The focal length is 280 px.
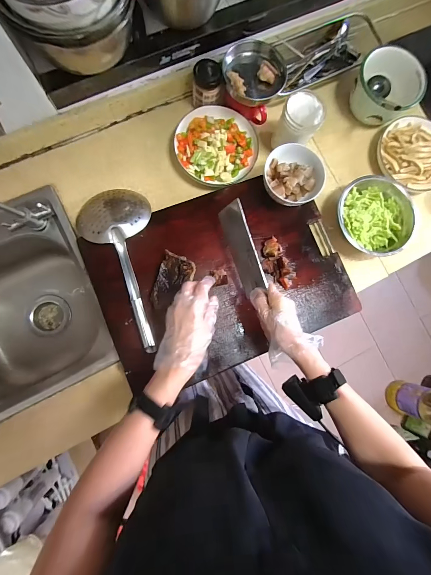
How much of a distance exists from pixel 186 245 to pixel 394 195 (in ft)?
1.52

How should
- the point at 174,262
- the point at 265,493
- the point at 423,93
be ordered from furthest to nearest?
1. the point at 423,93
2. the point at 174,262
3. the point at 265,493

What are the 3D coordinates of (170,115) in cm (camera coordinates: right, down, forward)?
(-10.2, -38.8, 62.4)

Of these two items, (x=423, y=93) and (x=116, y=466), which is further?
(x=423, y=93)

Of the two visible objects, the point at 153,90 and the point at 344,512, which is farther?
the point at 153,90

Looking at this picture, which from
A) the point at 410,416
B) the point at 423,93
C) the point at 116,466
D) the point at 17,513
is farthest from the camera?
the point at 410,416

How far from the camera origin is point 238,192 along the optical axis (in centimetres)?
58.5

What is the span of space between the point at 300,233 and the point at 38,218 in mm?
535

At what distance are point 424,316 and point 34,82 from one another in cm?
173.6

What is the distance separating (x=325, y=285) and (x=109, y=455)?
0.48m

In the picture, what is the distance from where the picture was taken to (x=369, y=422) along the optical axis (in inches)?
14.46

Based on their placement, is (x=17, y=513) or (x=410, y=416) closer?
(x=17, y=513)

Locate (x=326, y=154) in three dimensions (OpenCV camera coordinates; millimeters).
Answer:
(260, -311, 647)

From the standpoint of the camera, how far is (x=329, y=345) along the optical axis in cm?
146.4

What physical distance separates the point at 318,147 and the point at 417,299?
1.17 metres

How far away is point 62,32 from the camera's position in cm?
42.0

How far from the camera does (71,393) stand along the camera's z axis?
535 millimetres

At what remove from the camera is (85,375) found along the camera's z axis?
544 millimetres

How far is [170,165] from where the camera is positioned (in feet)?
2.04

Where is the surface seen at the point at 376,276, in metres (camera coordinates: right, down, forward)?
(0.365, -0.025, 0.625)

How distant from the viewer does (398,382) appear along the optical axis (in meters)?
1.32

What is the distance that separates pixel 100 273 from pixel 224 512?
16.80 inches

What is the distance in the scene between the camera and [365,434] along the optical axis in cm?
36.4
